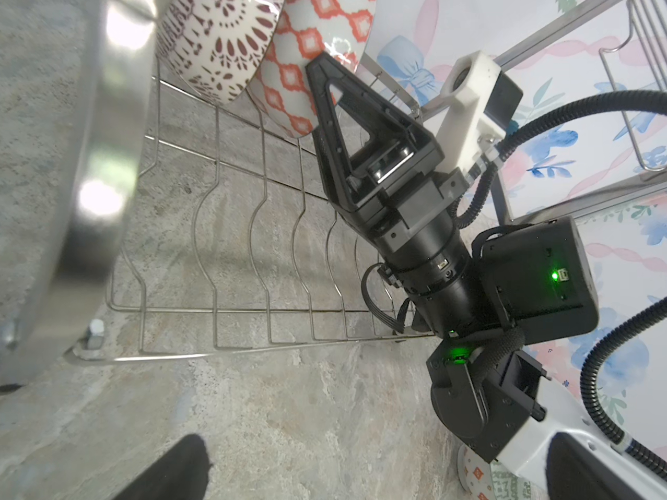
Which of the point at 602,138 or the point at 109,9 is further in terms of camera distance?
the point at 602,138

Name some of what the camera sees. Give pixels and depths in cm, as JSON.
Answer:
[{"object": "lattice bowl", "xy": [328, 11], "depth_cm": 18.0}]

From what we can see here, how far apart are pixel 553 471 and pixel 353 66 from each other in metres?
0.191

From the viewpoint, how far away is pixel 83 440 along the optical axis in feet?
0.613

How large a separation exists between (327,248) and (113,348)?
0.188 meters

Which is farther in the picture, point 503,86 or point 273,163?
point 273,163

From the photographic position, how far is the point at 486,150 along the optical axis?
225mm

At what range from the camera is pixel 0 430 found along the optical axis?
0.170 meters

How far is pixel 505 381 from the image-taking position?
0.236 m

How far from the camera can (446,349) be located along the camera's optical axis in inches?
9.90

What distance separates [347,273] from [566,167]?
0.547 m

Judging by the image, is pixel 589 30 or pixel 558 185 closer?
pixel 589 30

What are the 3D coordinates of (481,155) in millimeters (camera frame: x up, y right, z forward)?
(59, 99, 222)

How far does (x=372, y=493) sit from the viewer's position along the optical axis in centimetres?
30.3

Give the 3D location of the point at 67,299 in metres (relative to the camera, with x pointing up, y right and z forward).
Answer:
(-0.011, -0.062, 0.092)

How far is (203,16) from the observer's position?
168 mm

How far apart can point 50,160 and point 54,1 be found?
0.101 metres

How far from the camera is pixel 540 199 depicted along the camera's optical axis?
72.1 centimetres
